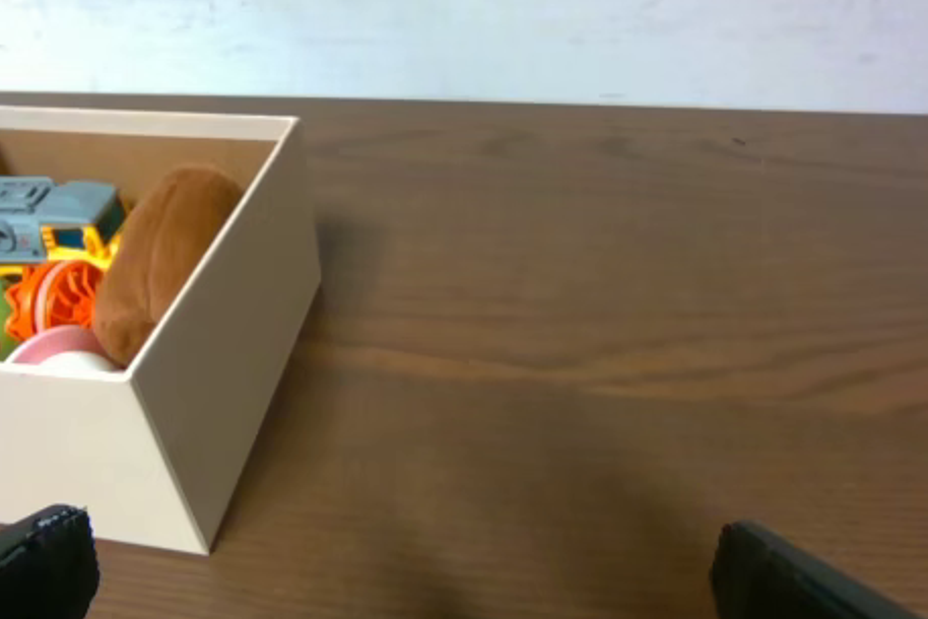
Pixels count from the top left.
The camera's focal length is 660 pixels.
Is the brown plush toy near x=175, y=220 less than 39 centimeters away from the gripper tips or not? Yep
